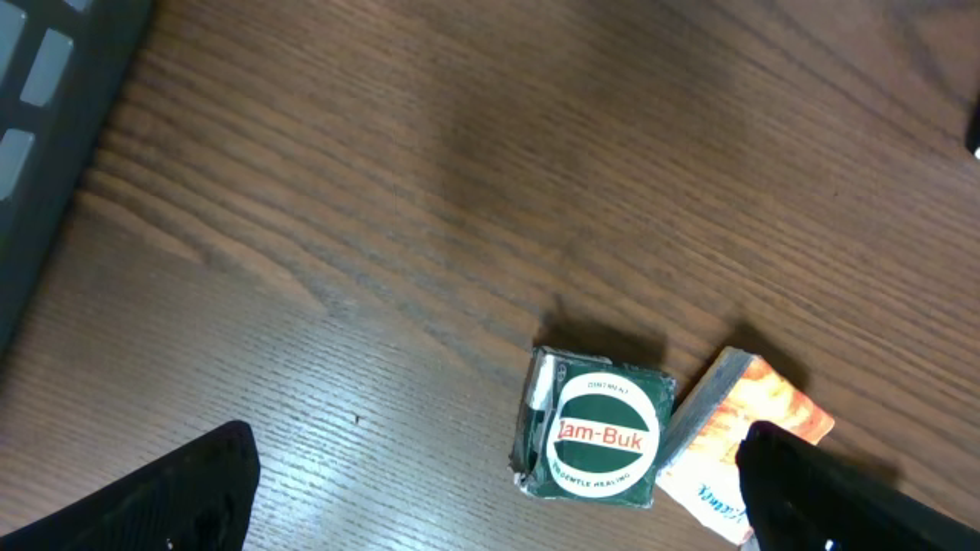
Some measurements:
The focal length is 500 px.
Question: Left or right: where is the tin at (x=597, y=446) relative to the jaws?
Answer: Right

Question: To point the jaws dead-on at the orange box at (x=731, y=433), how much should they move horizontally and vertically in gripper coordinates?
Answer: Right by 4.2 inches, then down by 3.4 inches

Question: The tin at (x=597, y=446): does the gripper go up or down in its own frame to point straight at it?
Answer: Down

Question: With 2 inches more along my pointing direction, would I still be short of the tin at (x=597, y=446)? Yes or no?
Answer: Yes

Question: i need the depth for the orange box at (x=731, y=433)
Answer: 8.7 inches

